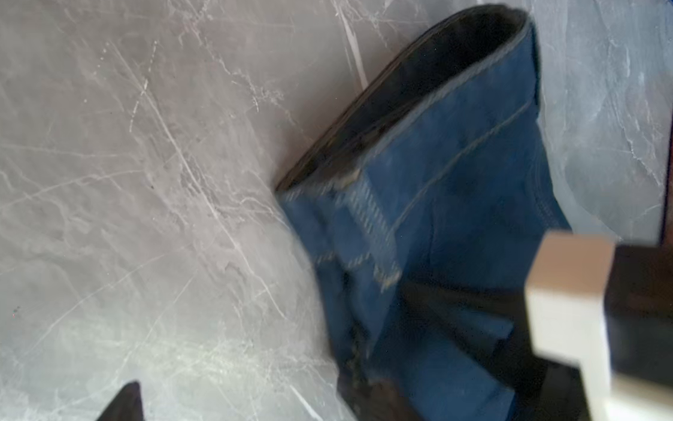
camera-nearest of point (402, 144) and point (374, 331): Point (402, 144)
the skirt at (447, 171) distance from lens: 0.226 meters
point (505, 133) z-depth: 0.247 meters
point (402, 144) distance from the skirt at (447, 171): 0.044 meters
